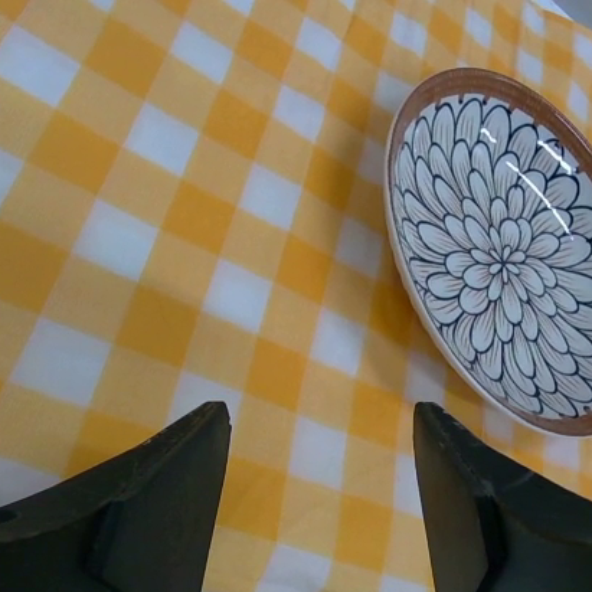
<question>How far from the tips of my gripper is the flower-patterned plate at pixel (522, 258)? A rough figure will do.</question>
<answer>0.22 meters, roughly.</answer>
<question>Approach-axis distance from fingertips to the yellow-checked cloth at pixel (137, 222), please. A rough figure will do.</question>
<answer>0.09 meters forward.</answer>
